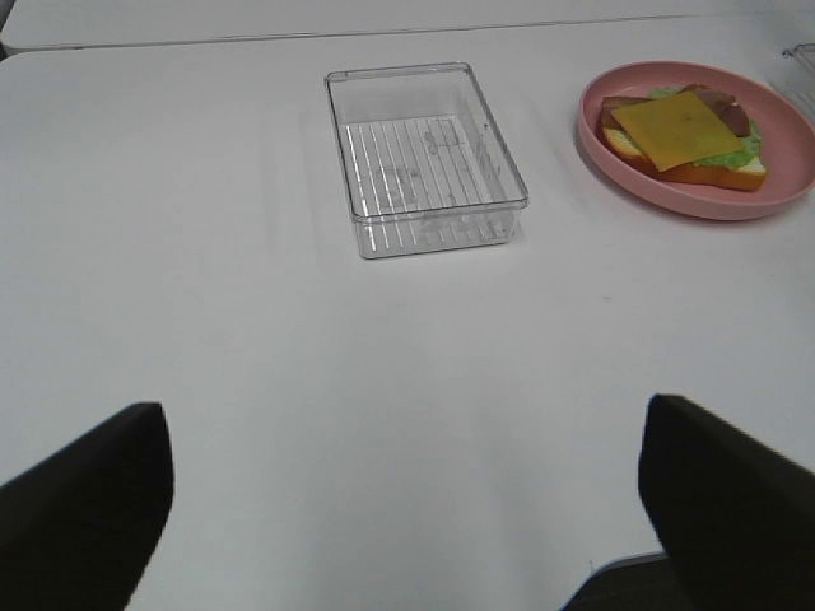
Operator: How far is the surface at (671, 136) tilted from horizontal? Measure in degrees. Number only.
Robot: 2
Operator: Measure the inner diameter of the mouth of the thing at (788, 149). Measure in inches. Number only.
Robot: 8
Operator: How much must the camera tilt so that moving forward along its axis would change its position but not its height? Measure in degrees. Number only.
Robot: 52
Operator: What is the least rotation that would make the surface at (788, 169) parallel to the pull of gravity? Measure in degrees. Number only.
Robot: 61
